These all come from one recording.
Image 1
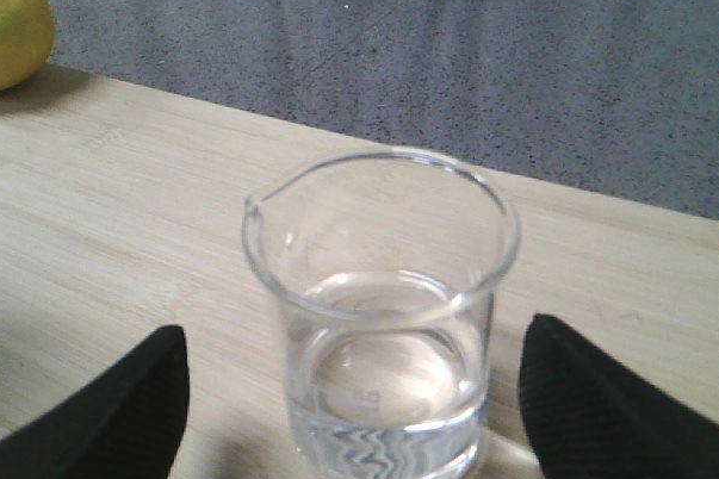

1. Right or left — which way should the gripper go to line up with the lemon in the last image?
left
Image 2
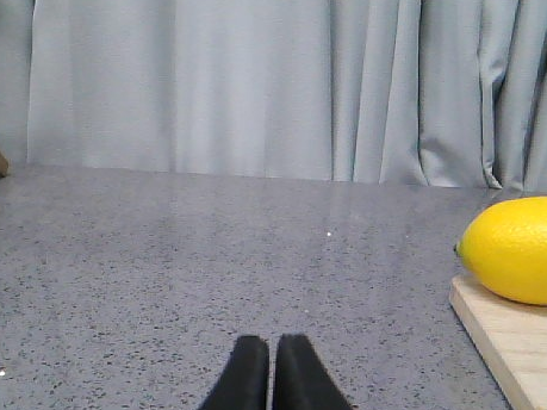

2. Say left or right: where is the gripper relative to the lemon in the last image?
left
